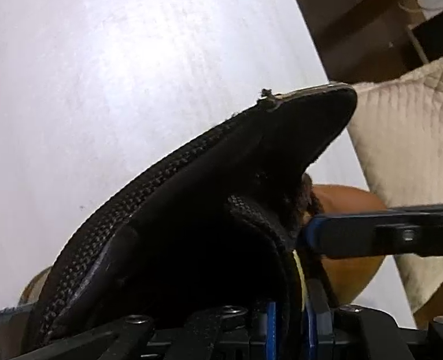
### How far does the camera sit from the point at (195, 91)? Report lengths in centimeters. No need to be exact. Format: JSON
{"answer_cm": 32}

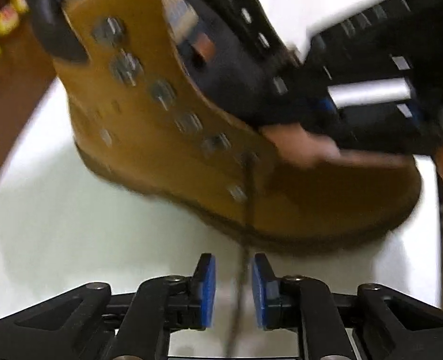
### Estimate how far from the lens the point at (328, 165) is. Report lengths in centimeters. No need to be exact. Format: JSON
{"answer_cm": 23}

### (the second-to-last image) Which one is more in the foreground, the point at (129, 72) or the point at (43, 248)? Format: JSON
{"answer": "point at (43, 248)"}

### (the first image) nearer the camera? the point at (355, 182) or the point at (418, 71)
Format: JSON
{"answer": "point at (355, 182)"}

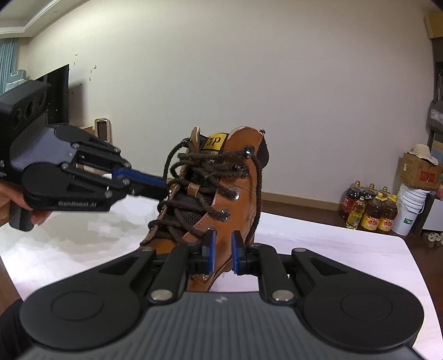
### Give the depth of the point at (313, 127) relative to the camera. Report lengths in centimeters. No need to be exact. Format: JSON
{"answer_cm": 170}

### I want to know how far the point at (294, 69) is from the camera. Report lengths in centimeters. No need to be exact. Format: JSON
{"answer_cm": 150}

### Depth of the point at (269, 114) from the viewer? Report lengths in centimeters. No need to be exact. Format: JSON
{"answer_cm": 173}

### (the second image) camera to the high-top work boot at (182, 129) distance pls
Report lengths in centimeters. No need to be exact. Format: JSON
{"answer_cm": 19}

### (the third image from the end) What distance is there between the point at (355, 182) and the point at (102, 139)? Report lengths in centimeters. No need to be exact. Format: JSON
{"answer_cm": 22}

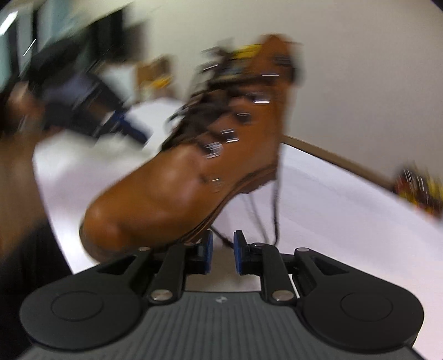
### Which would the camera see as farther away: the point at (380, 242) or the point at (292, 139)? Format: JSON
{"answer": "point at (292, 139)"}

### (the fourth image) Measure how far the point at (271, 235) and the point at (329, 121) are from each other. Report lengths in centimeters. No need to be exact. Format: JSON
{"answer_cm": 171}

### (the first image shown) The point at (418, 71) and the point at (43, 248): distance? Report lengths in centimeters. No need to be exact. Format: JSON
{"answer_cm": 87}

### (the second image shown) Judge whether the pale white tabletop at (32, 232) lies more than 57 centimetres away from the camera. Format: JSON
{"answer": false}

